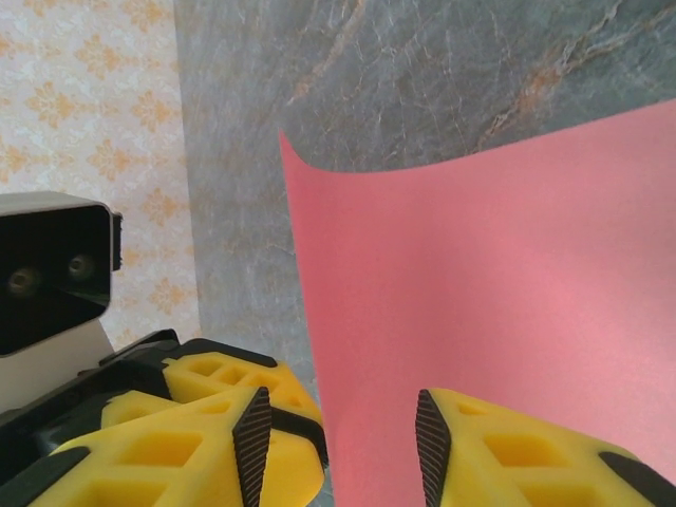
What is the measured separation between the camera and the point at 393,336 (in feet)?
0.661

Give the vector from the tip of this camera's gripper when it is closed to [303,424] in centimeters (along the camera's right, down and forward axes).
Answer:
(-1.2, 1.8, 3.1)

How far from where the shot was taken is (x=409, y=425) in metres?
0.198

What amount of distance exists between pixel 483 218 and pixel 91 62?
63.6 centimetres

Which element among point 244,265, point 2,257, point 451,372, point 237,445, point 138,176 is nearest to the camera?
point 237,445

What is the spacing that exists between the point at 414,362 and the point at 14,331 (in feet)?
0.493

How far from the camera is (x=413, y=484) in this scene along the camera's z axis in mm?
200

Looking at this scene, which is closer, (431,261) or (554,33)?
(554,33)

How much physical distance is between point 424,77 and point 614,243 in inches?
3.78

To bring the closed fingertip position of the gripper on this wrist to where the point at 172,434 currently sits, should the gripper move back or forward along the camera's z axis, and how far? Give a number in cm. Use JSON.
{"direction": "back", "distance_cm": 2.3}

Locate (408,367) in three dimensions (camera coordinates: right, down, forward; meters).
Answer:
(0.031, 0.055, 0.194)

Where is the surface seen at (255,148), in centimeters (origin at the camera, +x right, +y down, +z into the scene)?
(-7.1, -8.3, 33.8)

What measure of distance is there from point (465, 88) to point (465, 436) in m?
0.122

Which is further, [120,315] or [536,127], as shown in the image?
[120,315]

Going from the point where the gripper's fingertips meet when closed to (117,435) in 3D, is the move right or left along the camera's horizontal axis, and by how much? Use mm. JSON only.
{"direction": "left", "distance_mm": 37}

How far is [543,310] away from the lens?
0.131 metres

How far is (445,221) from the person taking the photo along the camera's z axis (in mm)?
164

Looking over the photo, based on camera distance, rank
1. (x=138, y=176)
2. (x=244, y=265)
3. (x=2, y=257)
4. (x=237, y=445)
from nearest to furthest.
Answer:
(x=237, y=445) → (x=2, y=257) → (x=244, y=265) → (x=138, y=176)

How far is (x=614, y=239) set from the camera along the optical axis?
0.111 metres

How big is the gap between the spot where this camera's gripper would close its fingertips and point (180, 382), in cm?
7.2

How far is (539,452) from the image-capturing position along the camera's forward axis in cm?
6.7

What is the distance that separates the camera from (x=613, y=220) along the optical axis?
11.0cm

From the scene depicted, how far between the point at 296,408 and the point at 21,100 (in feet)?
2.057

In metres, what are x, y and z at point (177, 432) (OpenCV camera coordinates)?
(-0.028, 0.031, 0.070)

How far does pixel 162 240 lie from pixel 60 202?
546 mm

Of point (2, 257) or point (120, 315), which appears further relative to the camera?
point (120, 315)

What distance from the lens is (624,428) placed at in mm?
113
